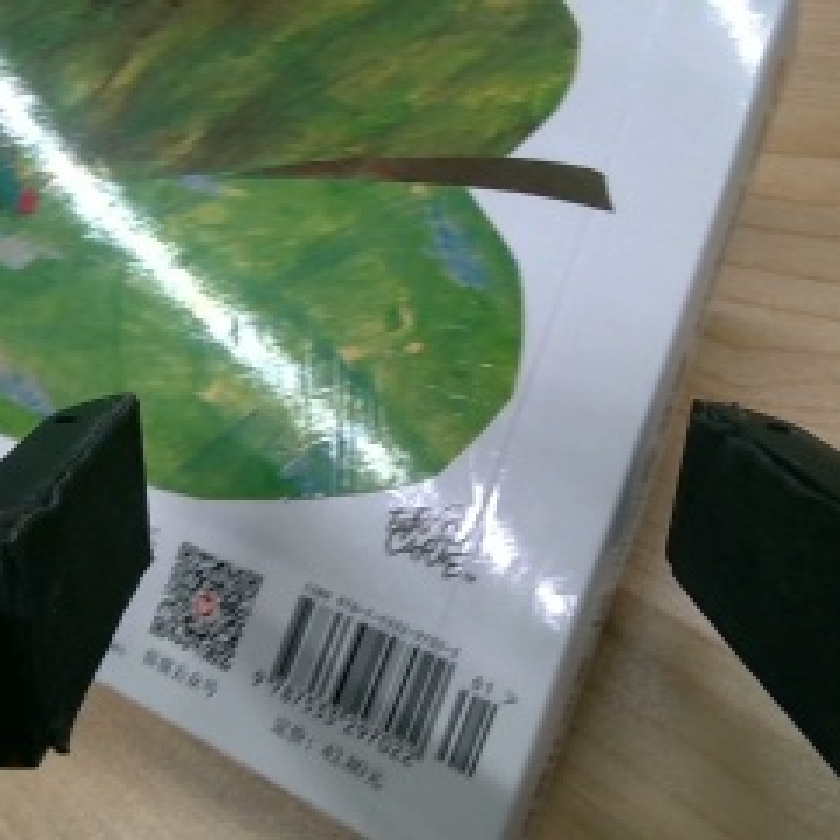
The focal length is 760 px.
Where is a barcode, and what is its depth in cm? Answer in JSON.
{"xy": [348, 663], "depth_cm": 10.5}
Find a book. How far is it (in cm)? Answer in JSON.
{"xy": [337, 222], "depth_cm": 12.1}
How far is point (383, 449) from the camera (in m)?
0.100
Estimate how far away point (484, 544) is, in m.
0.105
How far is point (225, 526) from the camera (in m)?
0.113
